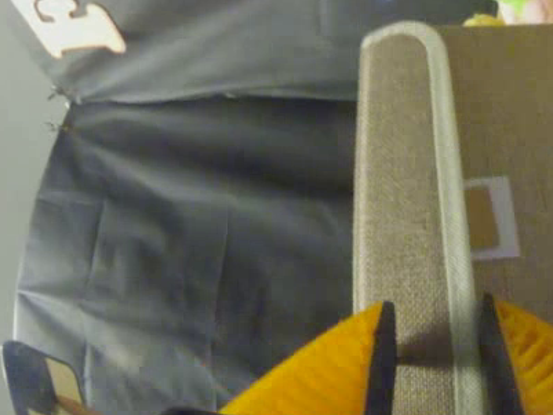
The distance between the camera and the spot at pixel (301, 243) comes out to 94.4 centimetres.
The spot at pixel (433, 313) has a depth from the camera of 14.0 centimetres.
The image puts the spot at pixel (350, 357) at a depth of 11.7 centimetres.
